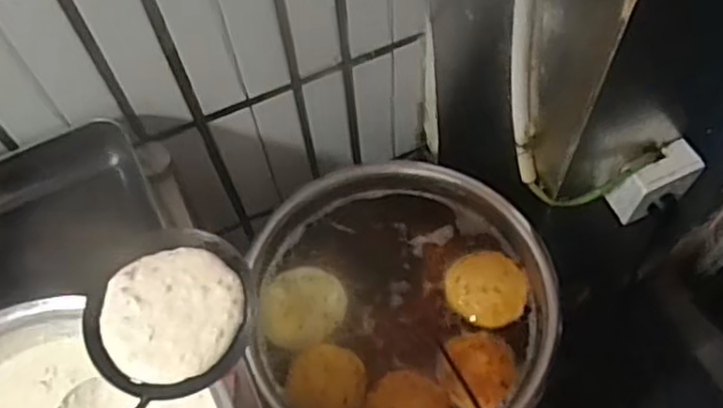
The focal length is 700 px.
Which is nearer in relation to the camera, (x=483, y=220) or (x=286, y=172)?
(x=483, y=220)

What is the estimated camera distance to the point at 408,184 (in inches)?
32.09

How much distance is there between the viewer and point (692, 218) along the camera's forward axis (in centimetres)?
119.8

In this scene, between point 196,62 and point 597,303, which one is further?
point 597,303

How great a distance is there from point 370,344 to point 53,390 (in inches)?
12.65

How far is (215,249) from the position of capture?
43.6 cm

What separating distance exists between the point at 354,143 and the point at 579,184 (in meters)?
0.296

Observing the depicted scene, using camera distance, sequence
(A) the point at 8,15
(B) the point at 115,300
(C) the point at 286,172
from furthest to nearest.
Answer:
(C) the point at 286,172
(A) the point at 8,15
(B) the point at 115,300

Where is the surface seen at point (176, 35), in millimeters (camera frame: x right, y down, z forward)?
(-174, -158, 655)

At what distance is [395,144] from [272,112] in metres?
0.221

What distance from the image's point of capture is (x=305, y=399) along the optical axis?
2.400 feet

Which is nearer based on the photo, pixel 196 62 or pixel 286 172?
pixel 196 62

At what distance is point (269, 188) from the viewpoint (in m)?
0.919

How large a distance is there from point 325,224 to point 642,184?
1.206 ft

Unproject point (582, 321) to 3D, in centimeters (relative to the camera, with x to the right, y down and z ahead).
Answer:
(38.9, 20.6, 123.1)

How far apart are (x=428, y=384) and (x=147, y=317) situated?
0.397 m

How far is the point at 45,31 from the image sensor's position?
1.950 feet

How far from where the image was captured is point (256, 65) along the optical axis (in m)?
0.731

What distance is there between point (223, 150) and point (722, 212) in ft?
2.711

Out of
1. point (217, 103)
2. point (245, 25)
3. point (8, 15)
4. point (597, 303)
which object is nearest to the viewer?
point (8, 15)

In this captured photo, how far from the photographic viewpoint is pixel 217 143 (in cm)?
80.2

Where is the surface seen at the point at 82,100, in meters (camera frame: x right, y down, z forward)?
(-0.267, -0.099, 0.668)

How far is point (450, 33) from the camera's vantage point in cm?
85.7
